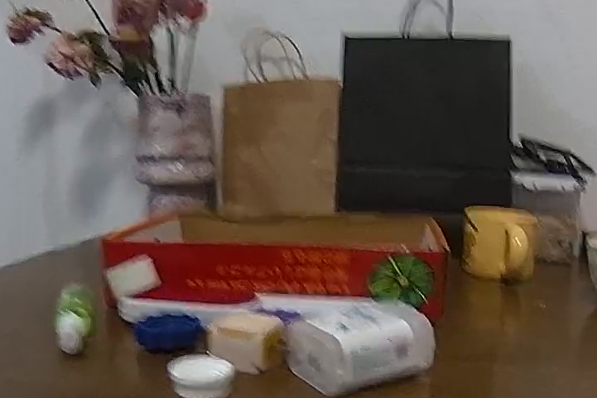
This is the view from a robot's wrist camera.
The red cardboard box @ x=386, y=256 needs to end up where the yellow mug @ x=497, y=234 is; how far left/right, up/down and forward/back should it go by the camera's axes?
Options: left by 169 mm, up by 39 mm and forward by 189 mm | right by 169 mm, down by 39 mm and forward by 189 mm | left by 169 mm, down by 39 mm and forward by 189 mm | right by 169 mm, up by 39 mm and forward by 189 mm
right by 169 mm, up by 39 mm and forward by 189 mm
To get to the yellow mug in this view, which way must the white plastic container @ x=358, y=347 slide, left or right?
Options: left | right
right
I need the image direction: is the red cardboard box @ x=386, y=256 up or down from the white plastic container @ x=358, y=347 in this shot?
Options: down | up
up
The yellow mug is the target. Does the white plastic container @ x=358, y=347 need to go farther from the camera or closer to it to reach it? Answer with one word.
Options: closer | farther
farther
